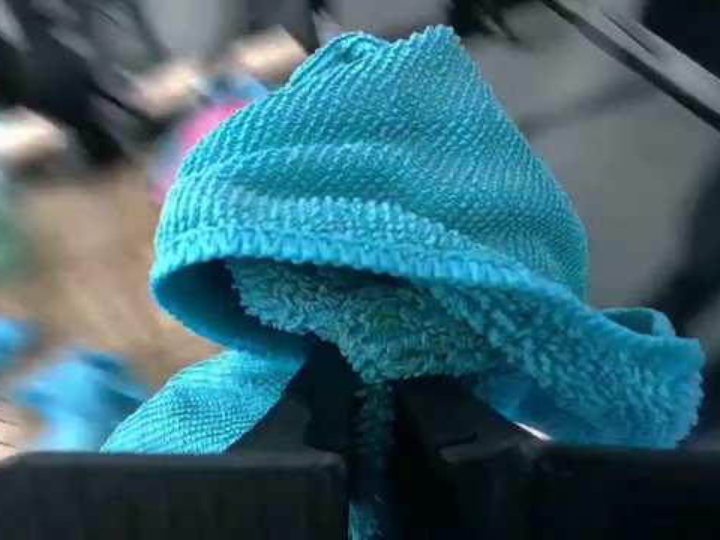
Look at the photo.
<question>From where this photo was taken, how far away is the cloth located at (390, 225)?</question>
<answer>83 mm</answer>
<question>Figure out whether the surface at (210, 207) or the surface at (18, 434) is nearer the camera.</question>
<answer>the surface at (210, 207)</answer>
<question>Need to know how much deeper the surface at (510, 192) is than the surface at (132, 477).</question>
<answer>62 mm</answer>
